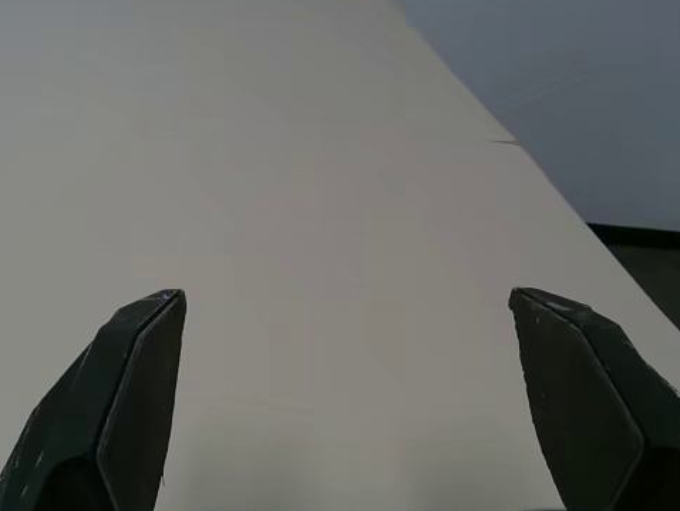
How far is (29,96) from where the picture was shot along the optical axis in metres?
0.35

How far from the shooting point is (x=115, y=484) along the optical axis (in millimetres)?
76

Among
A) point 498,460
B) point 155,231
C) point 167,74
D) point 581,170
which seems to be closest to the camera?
point 498,460

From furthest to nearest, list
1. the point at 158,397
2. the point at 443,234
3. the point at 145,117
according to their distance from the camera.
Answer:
the point at 145,117, the point at 443,234, the point at 158,397

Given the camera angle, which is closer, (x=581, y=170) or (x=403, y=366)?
(x=403, y=366)

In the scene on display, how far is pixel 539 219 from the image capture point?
364mm

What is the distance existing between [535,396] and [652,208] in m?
1.83

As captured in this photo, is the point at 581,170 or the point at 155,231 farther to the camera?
the point at 581,170

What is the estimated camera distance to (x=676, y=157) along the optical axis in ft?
5.07

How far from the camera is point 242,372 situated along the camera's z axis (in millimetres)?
214

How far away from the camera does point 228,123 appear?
38.1cm

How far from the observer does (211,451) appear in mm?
184

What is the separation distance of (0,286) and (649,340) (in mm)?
300

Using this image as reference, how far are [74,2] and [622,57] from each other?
1100 millimetres

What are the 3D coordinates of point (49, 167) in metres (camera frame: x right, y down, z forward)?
(-0.157, -0.048, 0.296)

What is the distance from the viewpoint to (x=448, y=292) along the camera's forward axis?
28.2 centimetres

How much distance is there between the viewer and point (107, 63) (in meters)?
0.42

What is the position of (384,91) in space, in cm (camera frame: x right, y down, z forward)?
(3.7, -13.9, 48.6)

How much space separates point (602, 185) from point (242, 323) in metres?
1.57

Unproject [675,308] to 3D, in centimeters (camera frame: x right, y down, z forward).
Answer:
(96.0, 15.3, 166.1)

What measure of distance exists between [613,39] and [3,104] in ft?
3.86

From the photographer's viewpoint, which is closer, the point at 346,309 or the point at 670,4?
the point at 346,309

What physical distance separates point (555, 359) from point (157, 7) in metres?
0.56
